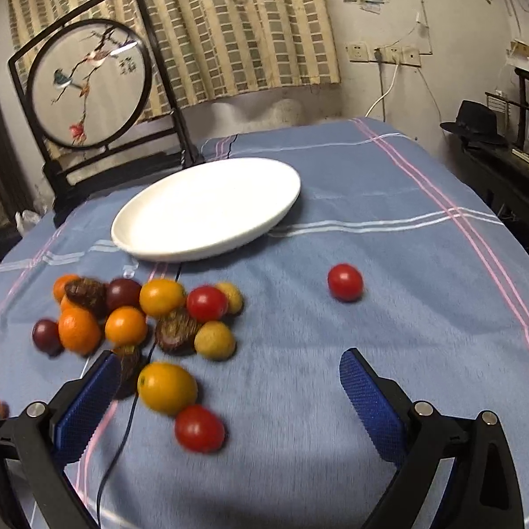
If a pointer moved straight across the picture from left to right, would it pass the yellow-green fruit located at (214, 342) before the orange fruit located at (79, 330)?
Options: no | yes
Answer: no
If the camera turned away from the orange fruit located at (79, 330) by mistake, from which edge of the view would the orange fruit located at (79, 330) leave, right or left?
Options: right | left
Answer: left
